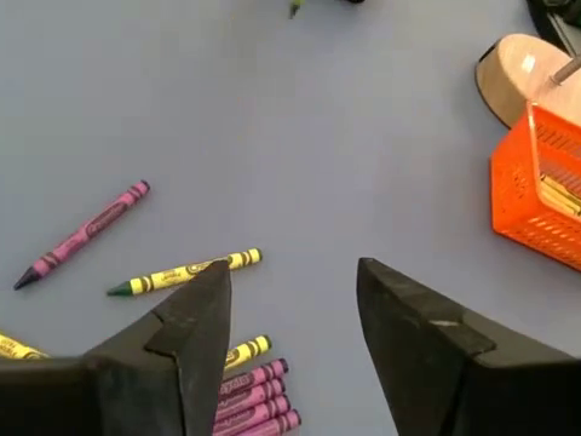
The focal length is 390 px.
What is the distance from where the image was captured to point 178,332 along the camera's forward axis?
6.4 cm

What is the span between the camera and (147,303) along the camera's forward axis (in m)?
0.210

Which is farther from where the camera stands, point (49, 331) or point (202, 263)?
point (202, 263)

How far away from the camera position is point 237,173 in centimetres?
27.2

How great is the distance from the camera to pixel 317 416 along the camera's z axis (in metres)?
0.217

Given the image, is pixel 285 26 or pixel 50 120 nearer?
pixel 50 120

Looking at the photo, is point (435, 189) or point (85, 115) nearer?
point (85, 115)

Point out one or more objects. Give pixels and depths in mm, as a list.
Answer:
- purple crayon [86,234]: 210 mm

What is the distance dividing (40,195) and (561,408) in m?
0.245

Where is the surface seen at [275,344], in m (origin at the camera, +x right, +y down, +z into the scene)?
(-0.009, 0.073, 0.226)

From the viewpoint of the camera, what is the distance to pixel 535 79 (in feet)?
1.361

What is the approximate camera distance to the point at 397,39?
426mm

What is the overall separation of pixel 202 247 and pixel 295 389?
0.319 feet

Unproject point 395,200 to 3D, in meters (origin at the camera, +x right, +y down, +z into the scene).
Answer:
(0.080, -0.014, 0.314)

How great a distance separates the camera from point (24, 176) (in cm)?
21.7

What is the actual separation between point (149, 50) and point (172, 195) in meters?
0.131

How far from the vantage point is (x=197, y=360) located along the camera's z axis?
0.224ft

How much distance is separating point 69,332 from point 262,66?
0.251 meters
